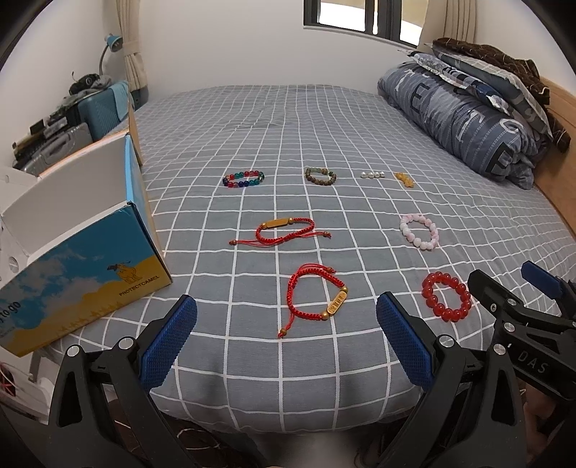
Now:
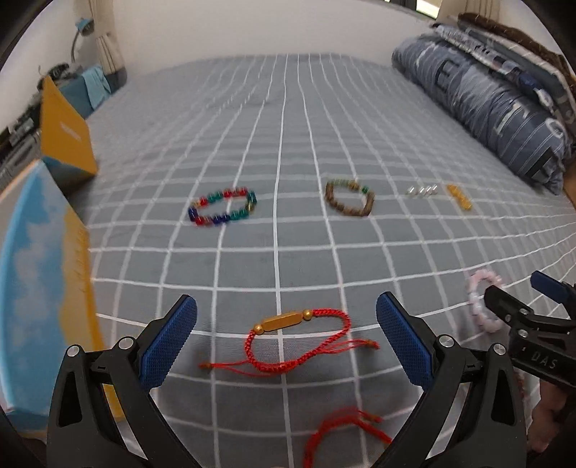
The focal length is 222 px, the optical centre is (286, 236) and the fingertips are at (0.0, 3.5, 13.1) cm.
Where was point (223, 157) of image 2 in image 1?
[242, 156]
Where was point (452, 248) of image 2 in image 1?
[391, 203]
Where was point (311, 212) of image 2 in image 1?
[296, 182]
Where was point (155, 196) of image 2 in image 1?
[198, 174]
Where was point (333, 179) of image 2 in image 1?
[311, 167]
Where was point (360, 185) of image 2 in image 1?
[328, 171]
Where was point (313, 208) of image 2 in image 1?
[297, 180]
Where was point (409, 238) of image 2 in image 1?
[357, 195]
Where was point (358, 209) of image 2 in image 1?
[324, 181]
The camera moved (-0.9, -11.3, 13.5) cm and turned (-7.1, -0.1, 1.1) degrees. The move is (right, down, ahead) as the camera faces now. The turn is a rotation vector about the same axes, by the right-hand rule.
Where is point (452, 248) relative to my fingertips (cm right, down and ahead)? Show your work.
In image 1: (391, 203)
Lens distortion: too large to triangulate
Depth by eye ~ 19.2 cm
Right of the camera ~ 18.1 cm
Down from the camera ~ 1.3 cm
From the fingertips = (right, down, depth) - fingertips = (18.1, 1.3, 19.2) - (0.0, 3.5, 13.1) = (18.1, -2.2, 6.1) cm
Between the fingers? no
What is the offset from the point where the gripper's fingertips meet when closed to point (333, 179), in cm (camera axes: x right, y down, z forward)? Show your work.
In image 1: (311, 167)
Lens distortion: small
With the camera's turn undone = (311, 167) rotated by (7.1, 0.1, -1.1) degrees = (311, 135)
Parallax in y = 135 - 179 = -44 px
Pixels from centre = 135 - 236 = -101 px
Depth = (focal length * move down - pixels from centre * move ahead) / parallax = (222 * (-11.3) - (-101) * 13.5) / (-44) = (-2508.6 - (-1363.5)) / (-44) = -1145.1 / (-44) = 26.0 cm
Right of the camera ~ 5.7 cm
Down from the camera ~ -7.0 cm
From the fingertips = (right, down, depth) - fingertips = (5.7, -7.0, 26.0) - (0.0, 3.5, 13.1) = (5.7, -10.5, 12.9) cm
Between the fingers? no
